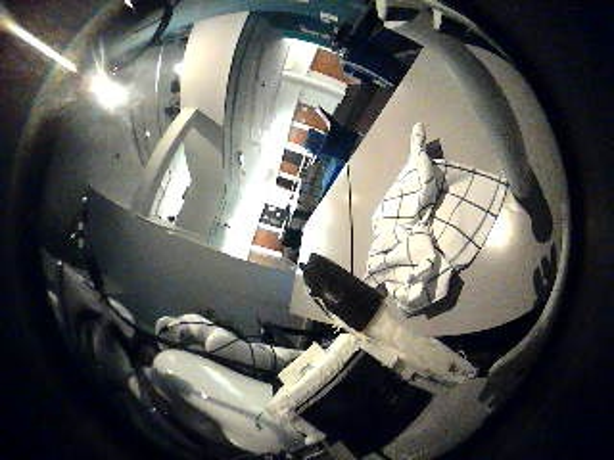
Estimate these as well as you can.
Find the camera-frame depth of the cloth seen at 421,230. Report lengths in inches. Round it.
8
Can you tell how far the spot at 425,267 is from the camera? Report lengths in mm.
159
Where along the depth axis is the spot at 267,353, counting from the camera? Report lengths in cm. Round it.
35
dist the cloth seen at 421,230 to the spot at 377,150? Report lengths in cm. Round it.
47
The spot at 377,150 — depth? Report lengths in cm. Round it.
52
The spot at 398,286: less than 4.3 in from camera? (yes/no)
no
